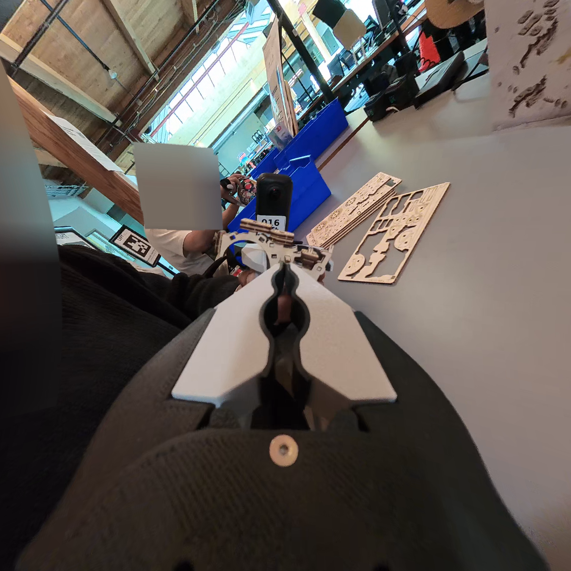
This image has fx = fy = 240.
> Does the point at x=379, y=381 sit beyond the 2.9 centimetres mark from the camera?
Yes.
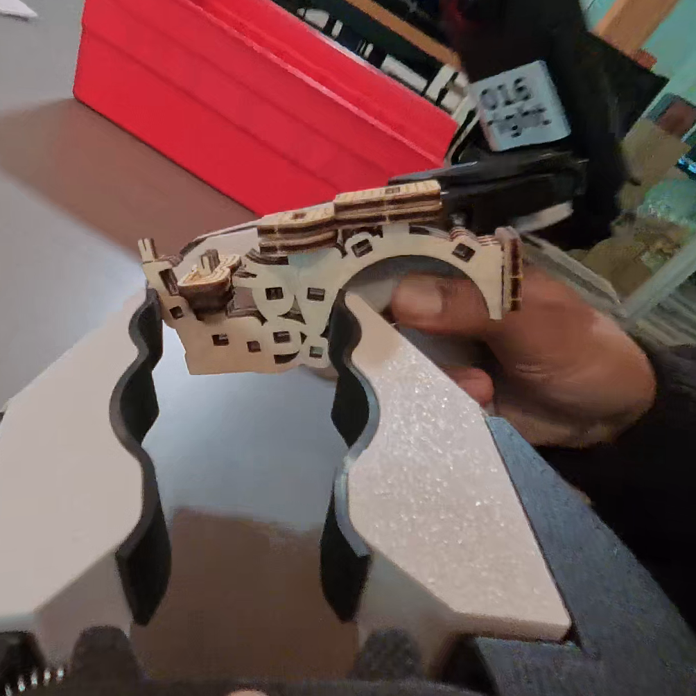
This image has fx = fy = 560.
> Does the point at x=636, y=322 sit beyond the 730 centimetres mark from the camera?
No.
